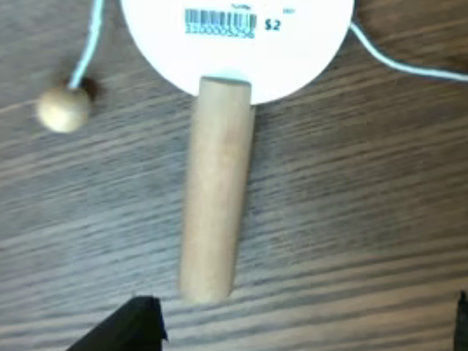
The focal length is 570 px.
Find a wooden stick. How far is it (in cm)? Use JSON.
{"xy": [224, 110], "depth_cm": 12.7}
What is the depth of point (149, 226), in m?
0.15
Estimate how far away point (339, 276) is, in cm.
16.5
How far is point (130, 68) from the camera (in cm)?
13.7
